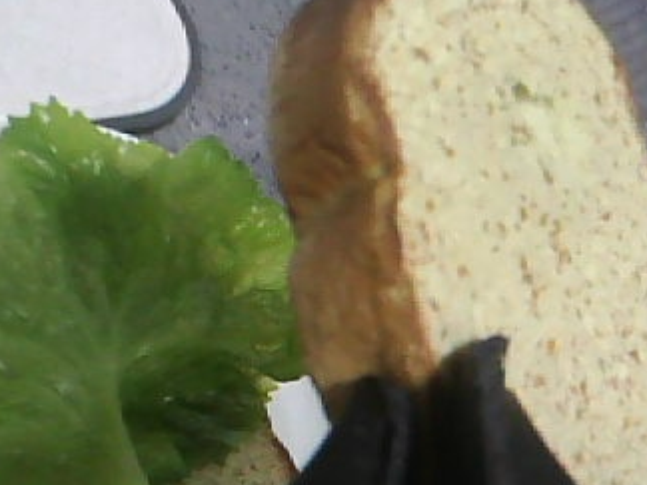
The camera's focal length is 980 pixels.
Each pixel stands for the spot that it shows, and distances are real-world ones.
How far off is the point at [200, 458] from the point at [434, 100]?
16.7 centimetres

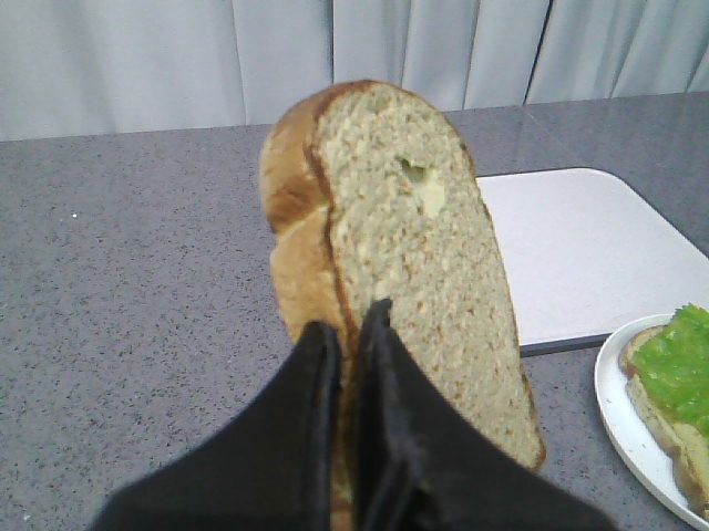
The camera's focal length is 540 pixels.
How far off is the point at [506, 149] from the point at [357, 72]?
21.4 centimetres

